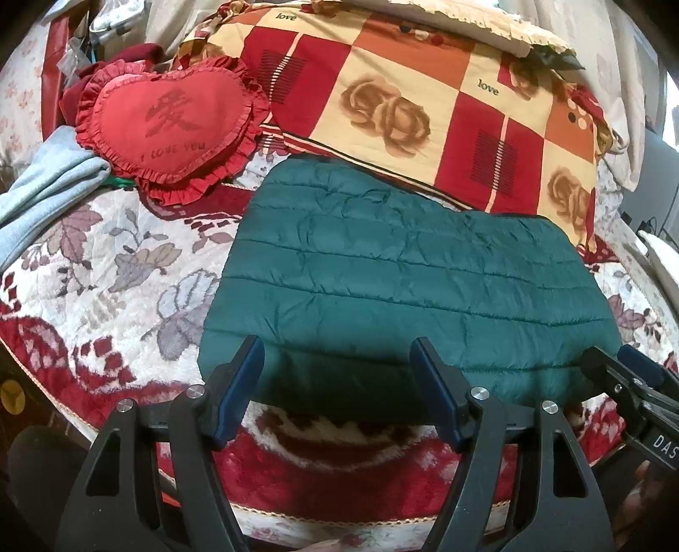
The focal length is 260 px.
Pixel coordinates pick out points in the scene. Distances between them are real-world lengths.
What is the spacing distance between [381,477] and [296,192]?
27.6cm

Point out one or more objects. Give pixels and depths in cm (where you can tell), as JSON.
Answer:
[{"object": "red heart cushion", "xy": [170, 123], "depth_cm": 37.7}, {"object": "folded quilted jacket", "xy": [403, 289], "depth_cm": 19.2}, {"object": "floral blanket", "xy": [106, 272]}]

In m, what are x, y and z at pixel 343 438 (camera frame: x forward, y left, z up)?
(0.185, -0.006, -0.131)

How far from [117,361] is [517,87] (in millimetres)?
927

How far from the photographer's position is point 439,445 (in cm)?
18.0

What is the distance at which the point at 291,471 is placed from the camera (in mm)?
164

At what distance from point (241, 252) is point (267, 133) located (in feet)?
1.375

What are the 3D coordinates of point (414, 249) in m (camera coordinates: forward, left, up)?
(0.217, -0.067, 0.025)

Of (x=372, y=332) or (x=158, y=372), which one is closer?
(x=372, y=332)

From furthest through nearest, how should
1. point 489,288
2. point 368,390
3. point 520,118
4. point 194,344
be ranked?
point 520,118 > point 194,344 > point 489,288 > point 368,390

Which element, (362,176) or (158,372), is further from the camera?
(362,176)

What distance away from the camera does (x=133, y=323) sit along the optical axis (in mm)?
237

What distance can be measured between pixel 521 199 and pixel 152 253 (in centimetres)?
76.2

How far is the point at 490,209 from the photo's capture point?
0.500 meters

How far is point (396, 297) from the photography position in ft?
0.618

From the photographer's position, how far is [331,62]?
44.4cm

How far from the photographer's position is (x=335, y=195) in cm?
25.8

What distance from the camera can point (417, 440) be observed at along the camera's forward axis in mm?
184
